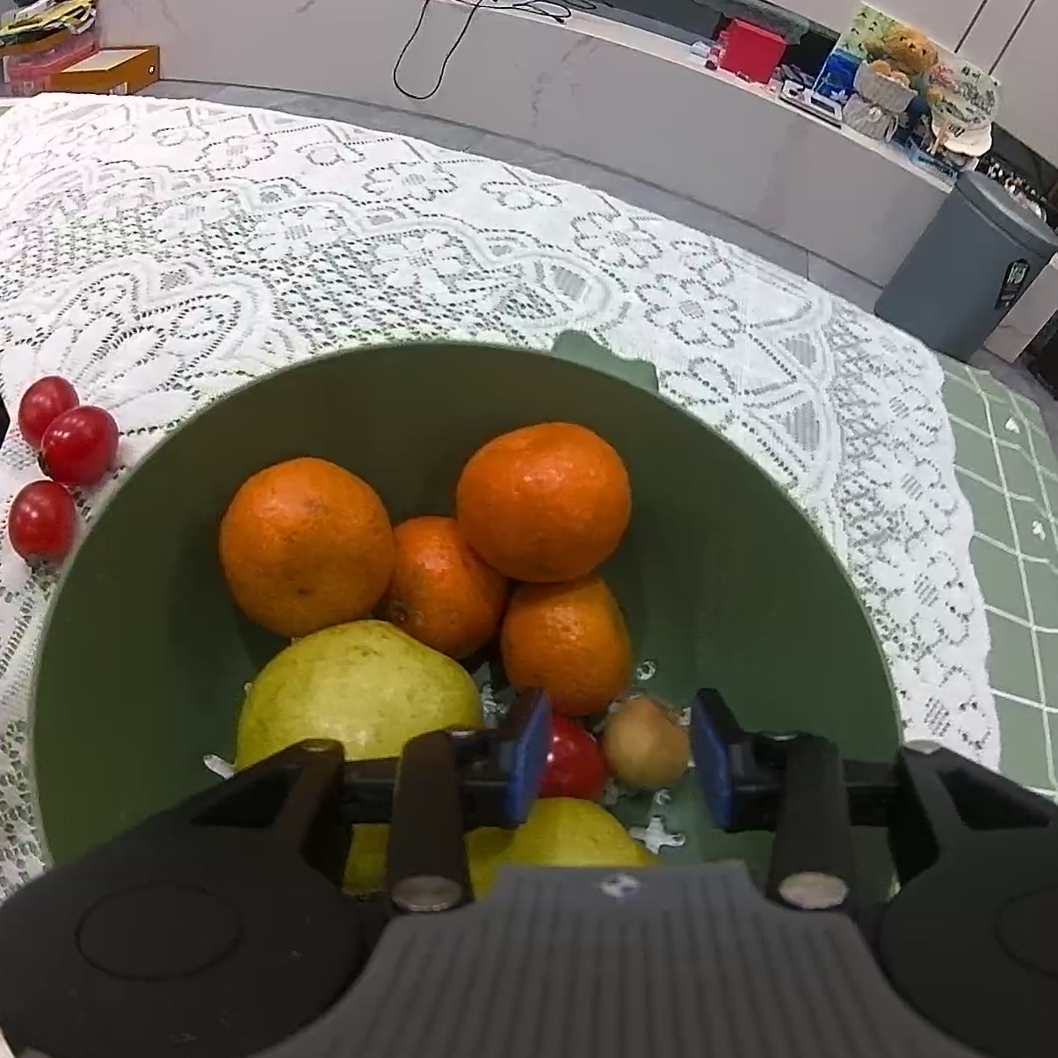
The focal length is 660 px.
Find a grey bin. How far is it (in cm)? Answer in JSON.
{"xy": [985, 246], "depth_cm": 103.2}
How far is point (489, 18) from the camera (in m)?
1.05
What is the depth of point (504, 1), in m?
1.10
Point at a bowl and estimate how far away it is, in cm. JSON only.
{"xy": [731, 591], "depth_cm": 19.0}
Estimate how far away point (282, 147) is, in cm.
35.0
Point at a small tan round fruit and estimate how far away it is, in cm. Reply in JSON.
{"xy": [643, 746], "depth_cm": 17.9}
